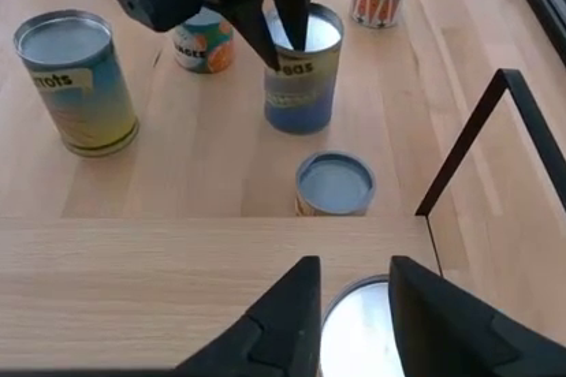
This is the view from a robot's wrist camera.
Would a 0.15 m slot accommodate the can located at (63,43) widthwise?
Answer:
Yep.
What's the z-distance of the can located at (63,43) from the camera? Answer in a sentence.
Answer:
The distance from the camera to the can located at (63,43) is 0.328 m.
